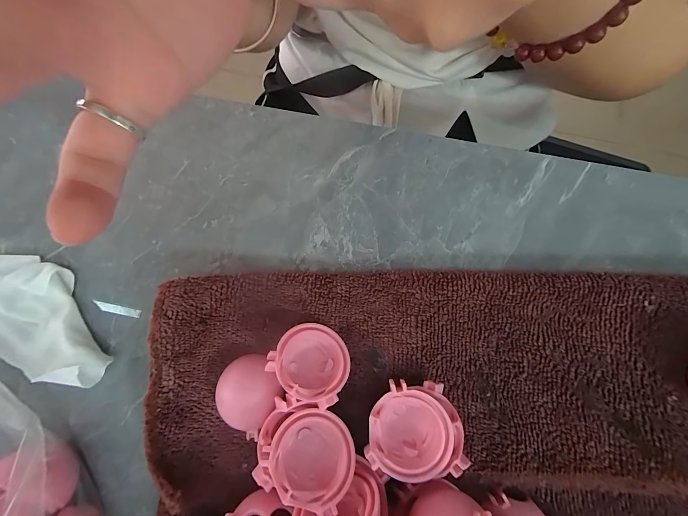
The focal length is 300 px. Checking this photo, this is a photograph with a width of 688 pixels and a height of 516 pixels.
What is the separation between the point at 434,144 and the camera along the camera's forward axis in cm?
15.1

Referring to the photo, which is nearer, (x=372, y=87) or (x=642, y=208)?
(x=642, y=208)

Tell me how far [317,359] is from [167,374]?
6.3cm

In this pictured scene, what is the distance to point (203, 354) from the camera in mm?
126

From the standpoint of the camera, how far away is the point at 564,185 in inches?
5.69

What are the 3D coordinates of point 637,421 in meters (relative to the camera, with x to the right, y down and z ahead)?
(0.117, 0.065, 0.118)

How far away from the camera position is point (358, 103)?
0.937 ft

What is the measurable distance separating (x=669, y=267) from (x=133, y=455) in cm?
25.0

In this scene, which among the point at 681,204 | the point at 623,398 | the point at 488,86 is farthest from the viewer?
the point at 488,86

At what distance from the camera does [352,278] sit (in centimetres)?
13.1

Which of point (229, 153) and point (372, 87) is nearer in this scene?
point (229, 153)

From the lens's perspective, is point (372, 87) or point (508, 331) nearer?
point (508, 331)

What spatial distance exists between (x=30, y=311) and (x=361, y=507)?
162 millimetres

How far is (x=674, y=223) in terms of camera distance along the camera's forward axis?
0.462 feet

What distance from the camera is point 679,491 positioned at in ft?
0.385

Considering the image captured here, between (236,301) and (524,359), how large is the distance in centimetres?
12.5

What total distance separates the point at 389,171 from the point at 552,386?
0.392 ft

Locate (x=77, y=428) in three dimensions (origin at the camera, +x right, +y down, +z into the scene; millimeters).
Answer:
(-118, 75, 130)

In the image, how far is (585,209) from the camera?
0.476ft

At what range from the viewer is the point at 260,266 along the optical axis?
0.142m

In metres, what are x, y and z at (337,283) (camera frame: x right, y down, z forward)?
(-0.003, 0.011, 0.130)

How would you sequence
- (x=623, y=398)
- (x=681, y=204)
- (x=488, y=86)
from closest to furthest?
1. (x=623, y=398)
2. (x=681, y=204)
3. (x=488, y=86)

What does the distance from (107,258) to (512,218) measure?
197 mm
